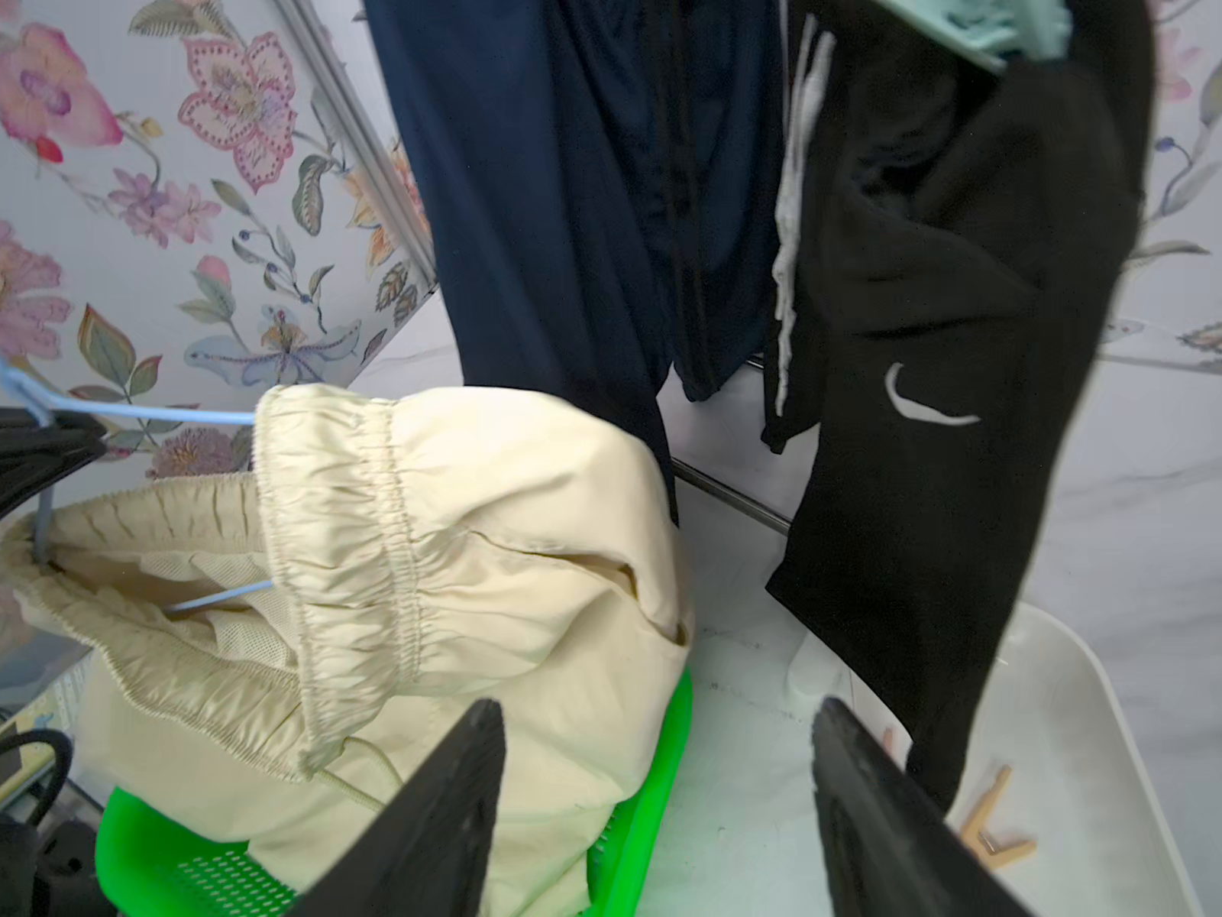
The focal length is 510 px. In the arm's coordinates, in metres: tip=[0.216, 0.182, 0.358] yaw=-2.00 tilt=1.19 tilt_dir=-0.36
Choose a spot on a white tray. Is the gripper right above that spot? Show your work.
White tray: at (1090, 697)
Going straight down, the gripper lands at: (739, 875)
Gap right in the picture ~ 0.242 m
Gap up in the picture ~ 0.083 m
Picture right, in the arm's axes = (cos(yaw), sin(yaw)) = (cos(-2.00), sin(-2.00)) = (-0.416, -0.909)
Picture up, in the arm's axes = (-sin(yaw), cos(yaw)) = (0.909, -0.416)
Move = gap right * picture right + gap up * picture up = 0.242 * (-0.416, -0.909) + 0.083 * (0.909, -0.416) = (-0.025, -0.255) m
New position = tip + move = (0.216, 0.182) + (-0.025, -0.255) = (0.191, -0.073) m
Length of the move = sqrt((-0.025)**2 + (-0.255)**2) = 0.256 m
Lined up (within 0.02 m)? 0.256 >= 0.02, so no
